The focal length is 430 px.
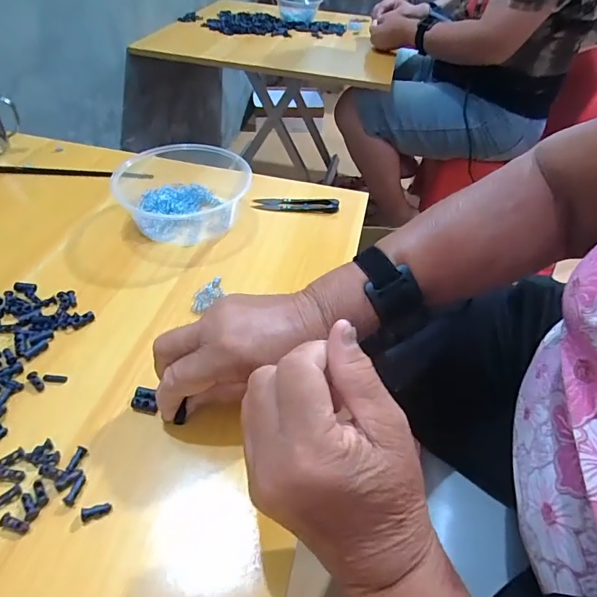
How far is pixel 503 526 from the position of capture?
41.0 centimetres

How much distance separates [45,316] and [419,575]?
0.34 meters

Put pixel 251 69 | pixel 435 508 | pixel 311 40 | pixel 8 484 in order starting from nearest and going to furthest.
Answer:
pixel 8 484
pixel 435 508
pixel 251 69
pixel 311 40

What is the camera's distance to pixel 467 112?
0.95 meters

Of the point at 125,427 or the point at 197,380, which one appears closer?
the point at 197,380

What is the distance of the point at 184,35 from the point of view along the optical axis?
971 mm

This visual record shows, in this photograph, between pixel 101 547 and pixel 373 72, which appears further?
pixel 373 72

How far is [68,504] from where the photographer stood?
28.3 cm

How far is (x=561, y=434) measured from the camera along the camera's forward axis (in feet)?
0.94

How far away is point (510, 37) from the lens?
804mm

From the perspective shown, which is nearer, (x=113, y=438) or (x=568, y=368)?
(x=568, y=368)

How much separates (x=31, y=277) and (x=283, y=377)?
0.32 meters

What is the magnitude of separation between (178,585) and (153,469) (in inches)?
2.67

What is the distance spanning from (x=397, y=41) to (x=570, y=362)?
0.97m

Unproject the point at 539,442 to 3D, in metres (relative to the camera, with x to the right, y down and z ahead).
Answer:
(0.162, 0.095, 0.305)

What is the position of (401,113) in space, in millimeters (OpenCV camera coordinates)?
(236, -426, 950)

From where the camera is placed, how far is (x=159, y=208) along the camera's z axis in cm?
47.5

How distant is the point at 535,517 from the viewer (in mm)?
294

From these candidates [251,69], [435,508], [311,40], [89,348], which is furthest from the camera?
[311,40]

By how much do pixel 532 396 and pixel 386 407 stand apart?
0.17 meters

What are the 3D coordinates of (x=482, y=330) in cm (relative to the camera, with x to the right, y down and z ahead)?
(15.6, 2.5, 37.3)

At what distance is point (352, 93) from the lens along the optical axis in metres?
0.91

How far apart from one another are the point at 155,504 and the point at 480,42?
944 millimetres
